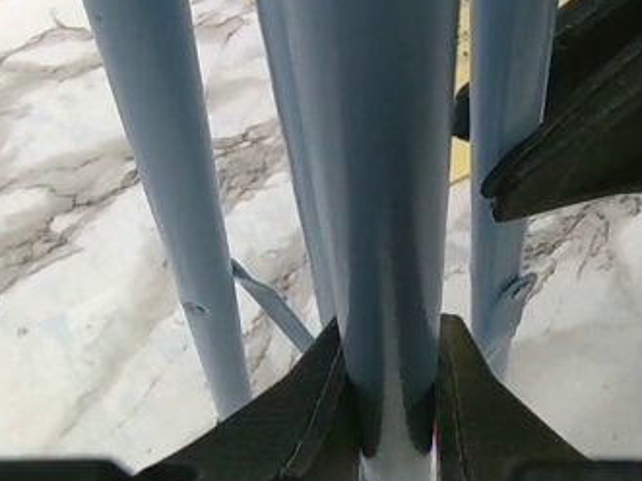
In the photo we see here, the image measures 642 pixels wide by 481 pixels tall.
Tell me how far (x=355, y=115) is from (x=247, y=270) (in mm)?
308

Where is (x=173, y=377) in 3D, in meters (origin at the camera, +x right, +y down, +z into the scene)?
(-0.063, 0.060, 0.345)

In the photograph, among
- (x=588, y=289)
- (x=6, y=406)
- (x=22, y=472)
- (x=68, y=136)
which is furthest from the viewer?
(x=68, y=136)

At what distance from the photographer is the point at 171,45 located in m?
0.107

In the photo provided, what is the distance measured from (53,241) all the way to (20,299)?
3.3 centimetres

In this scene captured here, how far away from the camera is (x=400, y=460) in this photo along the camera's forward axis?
0.133m

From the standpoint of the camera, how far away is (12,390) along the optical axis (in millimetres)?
344

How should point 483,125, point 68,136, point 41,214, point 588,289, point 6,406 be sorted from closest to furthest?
point 483,125
point 6,406
point 588,289
point 41,214
point 68,136

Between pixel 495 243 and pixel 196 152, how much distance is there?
0.062 m

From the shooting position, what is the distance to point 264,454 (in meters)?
0.083

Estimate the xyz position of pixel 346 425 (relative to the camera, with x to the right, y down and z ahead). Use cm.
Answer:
(0.4, 2.5, 10.5)

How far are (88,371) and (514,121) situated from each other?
26.9 centimetres

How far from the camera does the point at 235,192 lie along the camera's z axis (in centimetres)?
40.1

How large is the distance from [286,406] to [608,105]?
7.3 cm

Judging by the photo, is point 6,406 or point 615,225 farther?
point 615,225

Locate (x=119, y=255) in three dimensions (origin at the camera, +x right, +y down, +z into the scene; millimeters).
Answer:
(-95, 7, 380)

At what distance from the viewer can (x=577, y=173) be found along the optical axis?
13.5cm

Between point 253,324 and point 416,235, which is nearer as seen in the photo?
point 416,235

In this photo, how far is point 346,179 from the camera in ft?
0.252

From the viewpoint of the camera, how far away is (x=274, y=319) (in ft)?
1.153

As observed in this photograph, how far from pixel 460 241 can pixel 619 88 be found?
261mm

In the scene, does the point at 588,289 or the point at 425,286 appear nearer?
the point at 425,286

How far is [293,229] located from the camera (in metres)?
0.387
